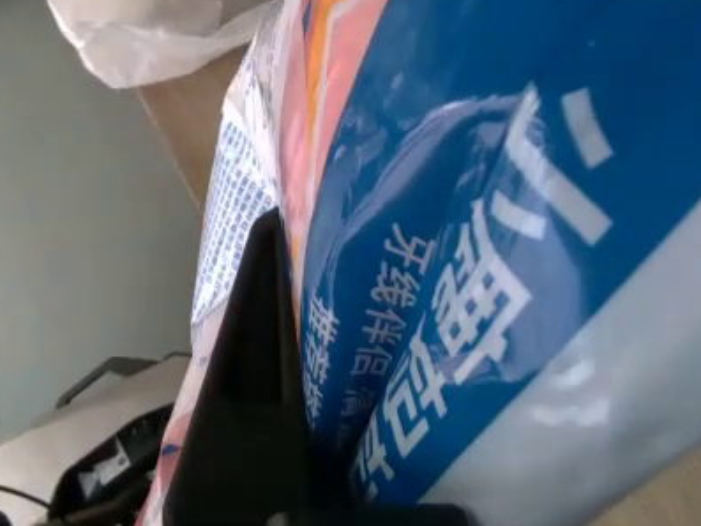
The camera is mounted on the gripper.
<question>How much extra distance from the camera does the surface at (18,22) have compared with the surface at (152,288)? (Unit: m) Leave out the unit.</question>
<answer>0.39</answer>
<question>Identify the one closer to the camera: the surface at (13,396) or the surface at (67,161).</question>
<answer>surface at (13,396)</answer>
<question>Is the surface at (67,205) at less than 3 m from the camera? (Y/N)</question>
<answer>Y</answer>
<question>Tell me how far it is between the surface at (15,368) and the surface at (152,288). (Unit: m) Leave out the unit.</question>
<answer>0.37</answer>
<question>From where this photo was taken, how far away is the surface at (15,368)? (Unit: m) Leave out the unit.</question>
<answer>1.22</answer>
